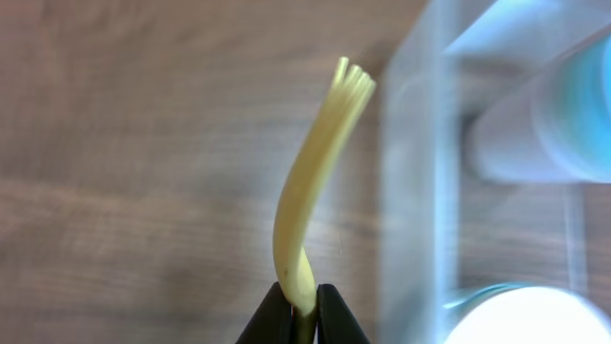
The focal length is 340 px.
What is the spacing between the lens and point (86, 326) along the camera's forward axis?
207 mm

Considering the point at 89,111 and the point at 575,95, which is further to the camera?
the point at 89,111

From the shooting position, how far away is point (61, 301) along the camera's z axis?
20.7 centimetres

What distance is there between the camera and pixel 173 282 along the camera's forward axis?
0.718ft

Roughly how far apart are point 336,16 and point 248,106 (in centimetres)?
10.1

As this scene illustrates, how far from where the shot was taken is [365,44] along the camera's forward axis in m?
0.268

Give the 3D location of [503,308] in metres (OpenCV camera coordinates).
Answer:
(0.107, 0.074, 0.183)

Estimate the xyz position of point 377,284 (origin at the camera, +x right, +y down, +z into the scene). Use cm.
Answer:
(5.1, 7.9, 24.0)

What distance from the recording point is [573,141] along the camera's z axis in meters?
0.170

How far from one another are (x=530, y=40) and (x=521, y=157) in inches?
3.50

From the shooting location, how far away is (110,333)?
0.208 meters

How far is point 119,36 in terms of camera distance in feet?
0.781

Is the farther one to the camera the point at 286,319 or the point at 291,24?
the point at 291,24

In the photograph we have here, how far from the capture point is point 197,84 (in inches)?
9.52

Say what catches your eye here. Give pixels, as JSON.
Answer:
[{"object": "yellow fork", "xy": [310, 174]}]

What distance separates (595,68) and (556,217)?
161 mm

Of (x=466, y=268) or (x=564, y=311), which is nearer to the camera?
(x=564, y=311)

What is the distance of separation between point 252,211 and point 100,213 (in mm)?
97
